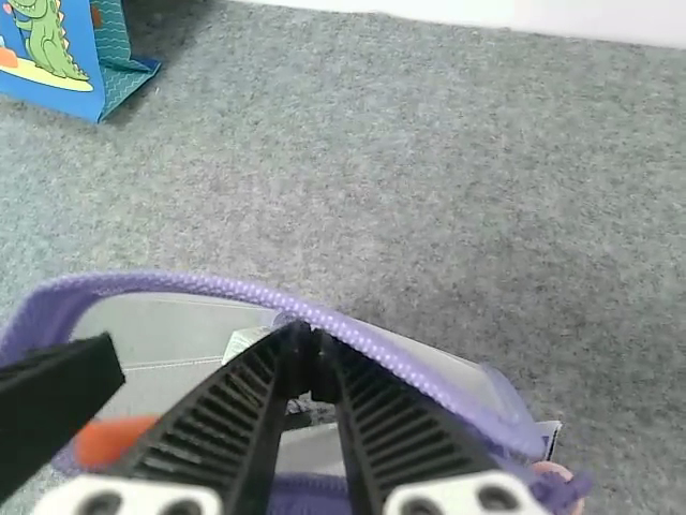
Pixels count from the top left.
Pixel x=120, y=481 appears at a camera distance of 72 mm.
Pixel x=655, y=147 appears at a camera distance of 308 mm.
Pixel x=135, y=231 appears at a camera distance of 386 mm.
